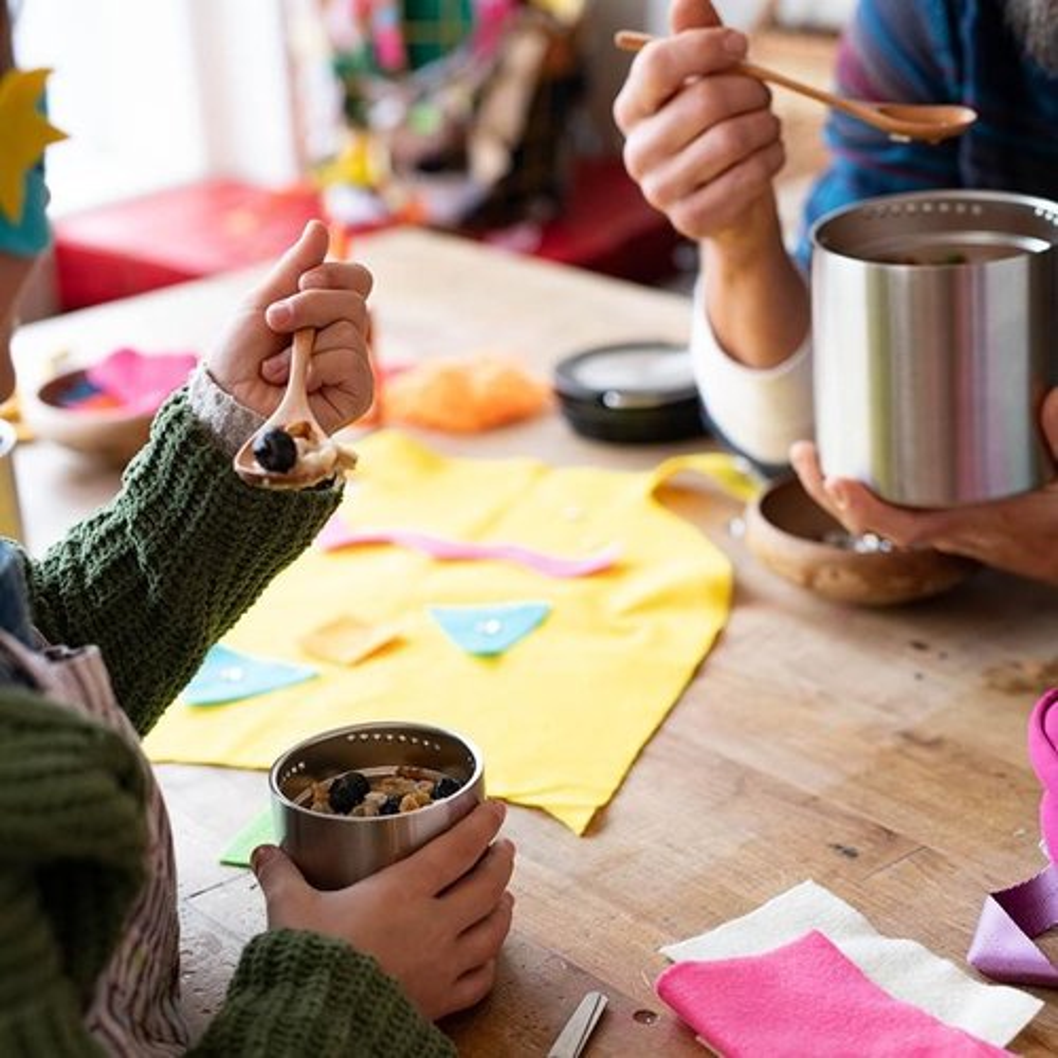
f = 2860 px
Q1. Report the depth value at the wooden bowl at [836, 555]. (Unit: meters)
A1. Its depth is about 1.598 m.

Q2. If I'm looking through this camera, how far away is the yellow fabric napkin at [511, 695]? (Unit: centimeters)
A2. Looks like 153.0 cm.

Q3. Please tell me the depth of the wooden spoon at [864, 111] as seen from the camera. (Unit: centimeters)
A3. 165.1 cm or so.

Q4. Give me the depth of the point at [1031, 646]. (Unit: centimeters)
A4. I'd say 156.9 cm.

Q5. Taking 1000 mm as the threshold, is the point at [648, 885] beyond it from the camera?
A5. Yes.

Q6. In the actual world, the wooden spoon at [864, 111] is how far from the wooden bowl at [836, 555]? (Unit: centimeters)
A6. About 26.2 cm apart.

